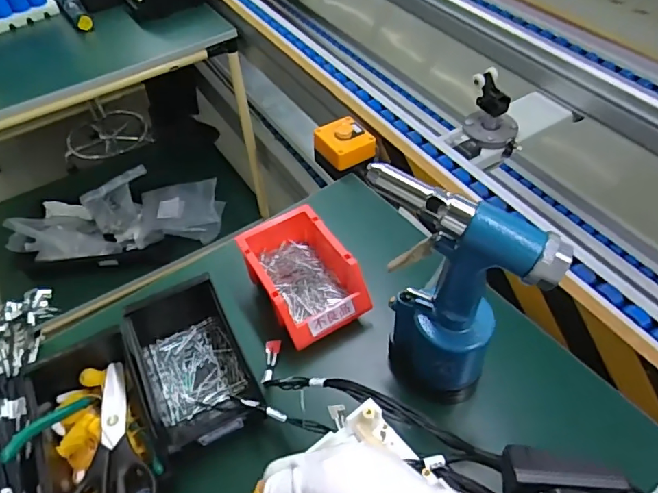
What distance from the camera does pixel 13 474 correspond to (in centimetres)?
49.9

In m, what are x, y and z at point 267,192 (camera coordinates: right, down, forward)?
(-0.195, -0.173, 1.579)

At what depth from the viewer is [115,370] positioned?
0.559 metres

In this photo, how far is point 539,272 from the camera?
1.203 feet

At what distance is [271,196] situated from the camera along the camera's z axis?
1576mm

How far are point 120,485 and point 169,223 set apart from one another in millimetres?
1166

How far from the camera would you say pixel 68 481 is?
1.634ft

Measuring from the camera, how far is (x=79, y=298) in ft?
5.214

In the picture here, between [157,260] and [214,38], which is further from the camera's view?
[157,260]

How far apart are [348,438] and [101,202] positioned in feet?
4.397

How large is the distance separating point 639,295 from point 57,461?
1.181 m

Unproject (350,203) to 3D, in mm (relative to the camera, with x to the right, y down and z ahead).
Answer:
(33, -66, 756)

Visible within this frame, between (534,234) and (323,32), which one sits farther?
(323,32)

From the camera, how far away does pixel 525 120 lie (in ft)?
3.877

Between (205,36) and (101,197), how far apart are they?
59.9 cm

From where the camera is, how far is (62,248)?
1512 millimetres

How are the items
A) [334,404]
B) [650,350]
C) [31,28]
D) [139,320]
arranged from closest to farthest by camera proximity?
[334,404] → [650,350] → [139,320] → [31,28]

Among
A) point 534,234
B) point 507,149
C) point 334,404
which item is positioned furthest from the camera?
point 507,149

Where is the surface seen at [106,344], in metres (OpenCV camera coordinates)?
(-0.267, 0.117, 0.595)

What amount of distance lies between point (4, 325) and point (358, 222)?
1.647 feet

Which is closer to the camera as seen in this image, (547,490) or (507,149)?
(547,490)

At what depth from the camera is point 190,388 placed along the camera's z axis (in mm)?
571

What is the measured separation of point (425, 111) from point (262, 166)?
22.66 inches
